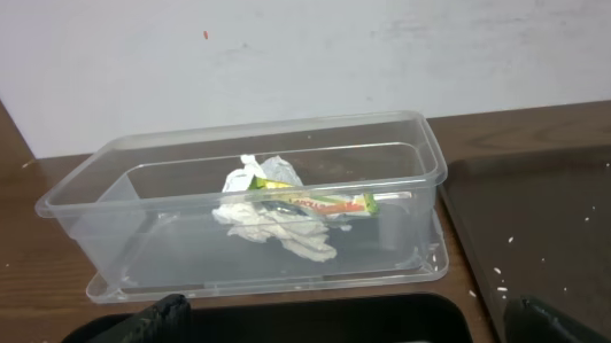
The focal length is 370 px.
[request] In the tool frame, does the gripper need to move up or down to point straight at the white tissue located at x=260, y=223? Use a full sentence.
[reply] To aim directly at the white tissue located at x=260, y=223, the end effector must shift, in its own frame, down.
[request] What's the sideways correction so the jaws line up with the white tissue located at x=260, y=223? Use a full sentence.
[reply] Seen from the wrist camera, the white tissue located at x=260, y=223 is offset from the fingertips by 67 millimeters left.
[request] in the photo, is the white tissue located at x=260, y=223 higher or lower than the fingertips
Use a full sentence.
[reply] In the photo, the white tissue located at x=260, y=223 appears higher than the fingertips.
